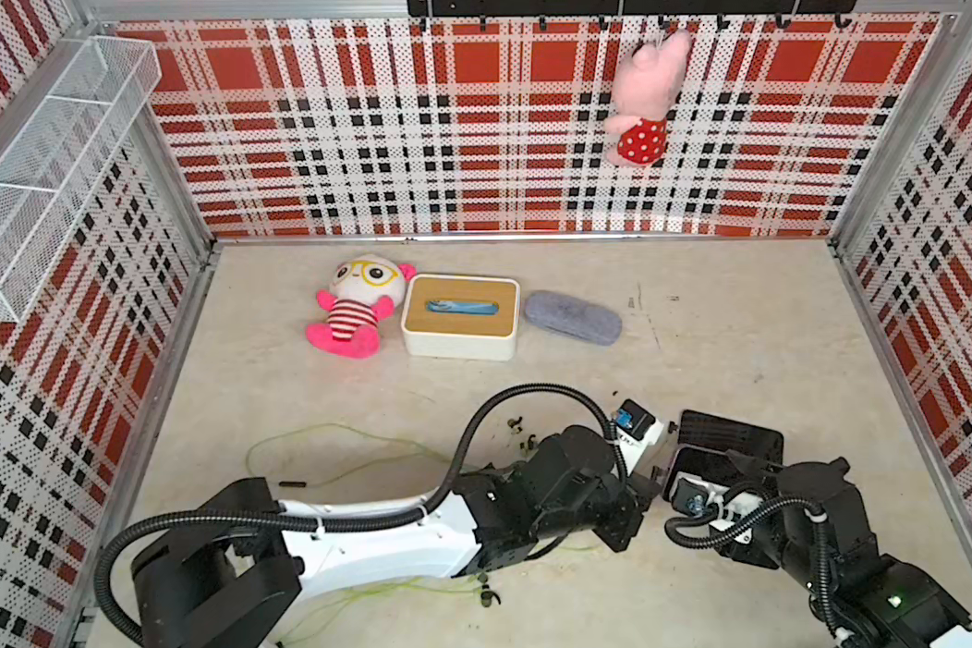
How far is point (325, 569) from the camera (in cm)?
46.6
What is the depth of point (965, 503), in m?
0.964
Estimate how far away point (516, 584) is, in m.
0.852
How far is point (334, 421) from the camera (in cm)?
100.9
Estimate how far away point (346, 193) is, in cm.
122.1
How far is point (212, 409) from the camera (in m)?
1.034
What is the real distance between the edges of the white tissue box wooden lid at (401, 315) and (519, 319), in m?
0.184
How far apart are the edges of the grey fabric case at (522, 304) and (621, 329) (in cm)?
16.3
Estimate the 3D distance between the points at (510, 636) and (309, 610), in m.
0.248
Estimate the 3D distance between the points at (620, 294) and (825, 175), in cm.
41.7
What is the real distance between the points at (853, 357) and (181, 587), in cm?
100.7
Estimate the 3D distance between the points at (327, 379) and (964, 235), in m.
0.954
